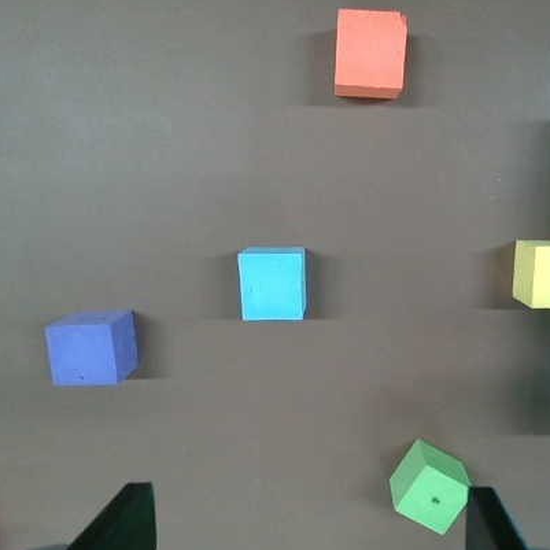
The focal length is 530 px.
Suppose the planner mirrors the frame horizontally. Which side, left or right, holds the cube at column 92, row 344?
Right.
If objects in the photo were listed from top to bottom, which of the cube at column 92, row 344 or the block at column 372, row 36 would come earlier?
The block.
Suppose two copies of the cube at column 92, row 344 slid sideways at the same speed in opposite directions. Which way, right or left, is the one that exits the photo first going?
Left.
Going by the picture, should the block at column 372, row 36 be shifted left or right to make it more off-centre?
Right.
